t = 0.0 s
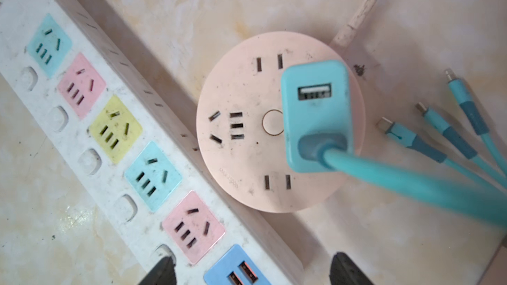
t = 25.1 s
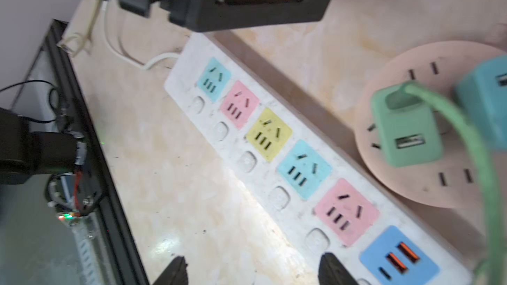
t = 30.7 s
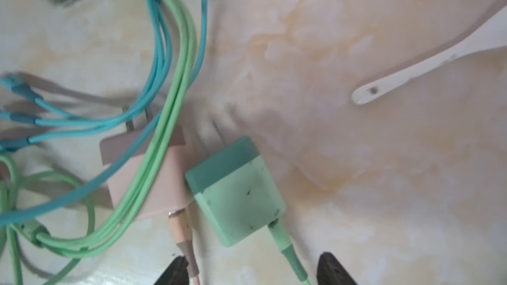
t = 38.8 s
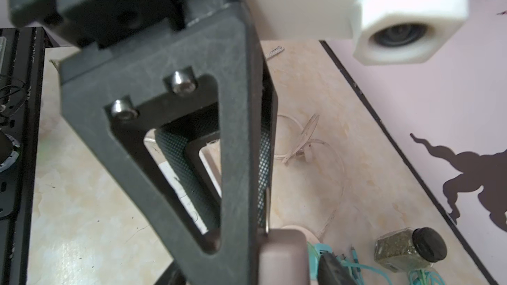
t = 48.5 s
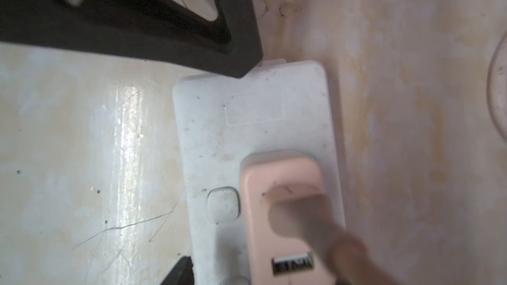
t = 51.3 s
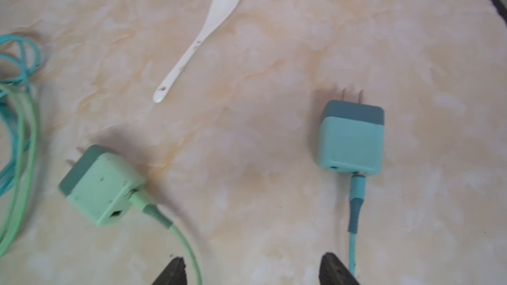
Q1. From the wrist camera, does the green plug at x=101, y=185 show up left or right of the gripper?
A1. left

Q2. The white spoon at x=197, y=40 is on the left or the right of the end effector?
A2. left

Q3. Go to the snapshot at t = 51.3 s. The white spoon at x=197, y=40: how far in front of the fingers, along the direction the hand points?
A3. 17.0 cm

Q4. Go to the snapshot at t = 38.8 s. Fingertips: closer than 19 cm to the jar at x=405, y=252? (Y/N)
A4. N

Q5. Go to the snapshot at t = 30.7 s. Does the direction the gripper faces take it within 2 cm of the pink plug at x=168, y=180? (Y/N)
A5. N

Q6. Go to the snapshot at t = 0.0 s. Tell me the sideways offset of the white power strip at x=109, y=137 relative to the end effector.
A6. left by 9.9 cm

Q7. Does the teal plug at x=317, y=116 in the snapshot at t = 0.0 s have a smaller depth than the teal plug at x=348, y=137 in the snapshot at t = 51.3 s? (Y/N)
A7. Y

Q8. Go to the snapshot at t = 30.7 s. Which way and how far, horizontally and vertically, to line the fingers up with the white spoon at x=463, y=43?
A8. right by 13.2 cm, up by 6.9 cm

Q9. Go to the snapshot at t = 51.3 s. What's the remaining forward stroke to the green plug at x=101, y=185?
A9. 7.6 cm

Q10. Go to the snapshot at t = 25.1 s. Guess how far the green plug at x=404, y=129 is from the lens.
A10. 12.0 cm

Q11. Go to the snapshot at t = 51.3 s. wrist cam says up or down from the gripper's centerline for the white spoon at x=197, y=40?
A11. up

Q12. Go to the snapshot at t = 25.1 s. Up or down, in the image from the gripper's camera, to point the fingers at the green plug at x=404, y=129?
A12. up

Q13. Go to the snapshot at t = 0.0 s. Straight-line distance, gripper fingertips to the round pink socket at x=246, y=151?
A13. 6.3 cm

